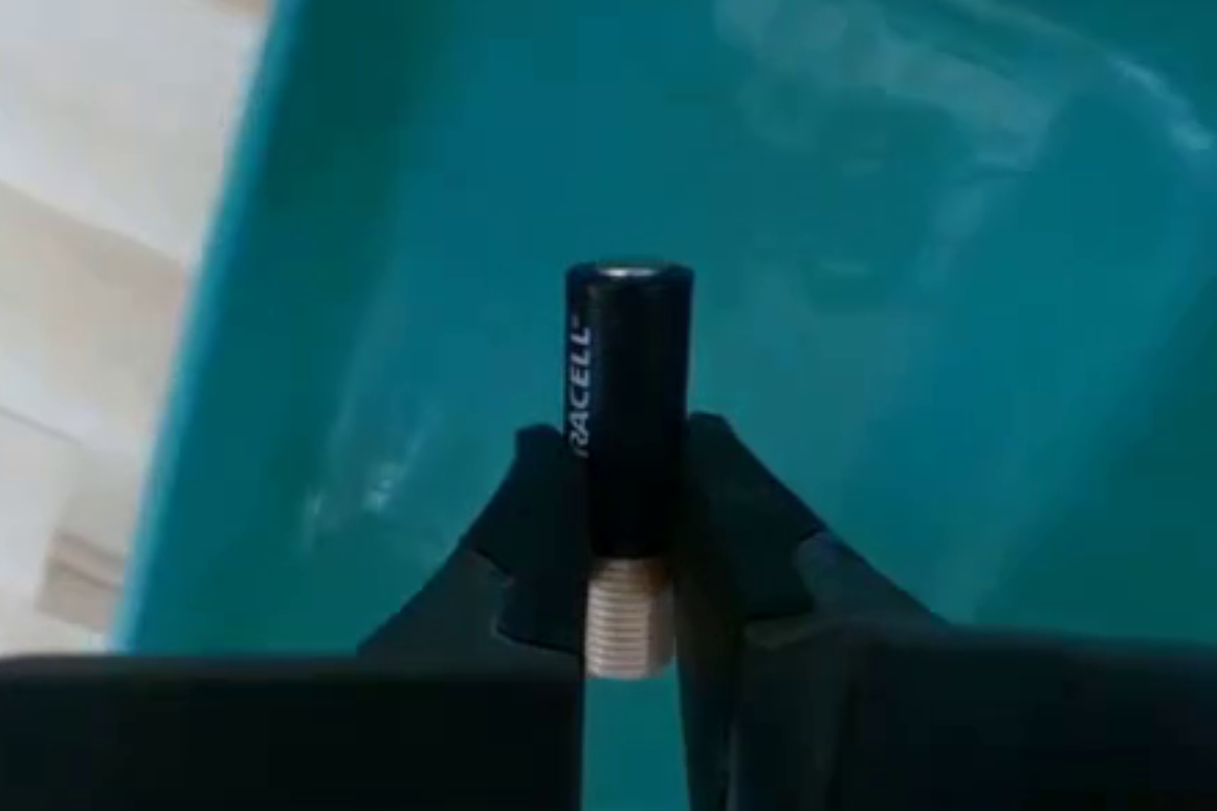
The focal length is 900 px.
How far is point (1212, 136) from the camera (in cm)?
12.7
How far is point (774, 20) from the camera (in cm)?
12.9
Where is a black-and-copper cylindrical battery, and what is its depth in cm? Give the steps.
Position in the image: (627, 368)
Opposite edges: (617, 674), (629, 263)
Apparent span = √((629 - 617)² + (674 - 263)²) = 411 px
Real span ≈ 4.2 cm
Depth = focal length · real span / apparent span = 900 · 4.2 / 411 = 9.2 cm
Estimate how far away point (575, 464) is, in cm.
9.3
